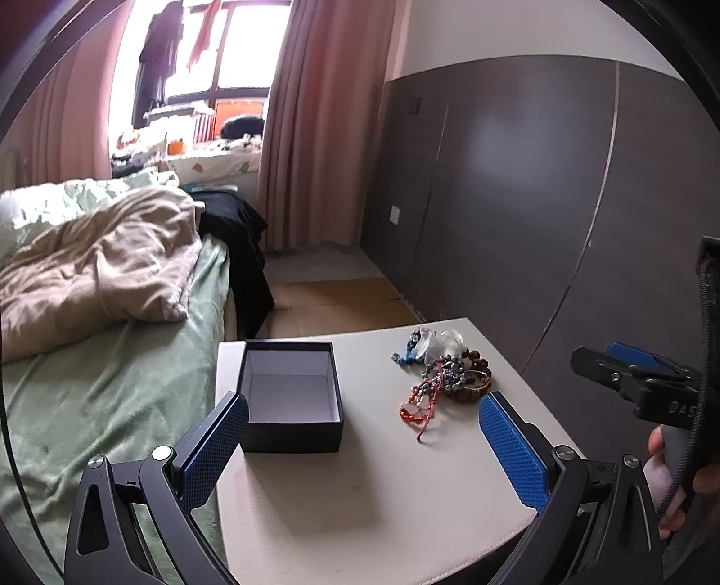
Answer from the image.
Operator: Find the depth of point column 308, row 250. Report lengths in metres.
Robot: 1.777 metres.
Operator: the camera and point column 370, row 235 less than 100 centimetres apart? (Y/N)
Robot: N.
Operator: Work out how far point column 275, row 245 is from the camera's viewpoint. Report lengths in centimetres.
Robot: 159.0 centimetres.
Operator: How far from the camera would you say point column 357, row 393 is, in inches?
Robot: 13.4 inches.
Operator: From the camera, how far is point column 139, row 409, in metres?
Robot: 0.239 metres.
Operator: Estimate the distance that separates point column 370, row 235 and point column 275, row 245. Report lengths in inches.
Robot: 23.8 inches.
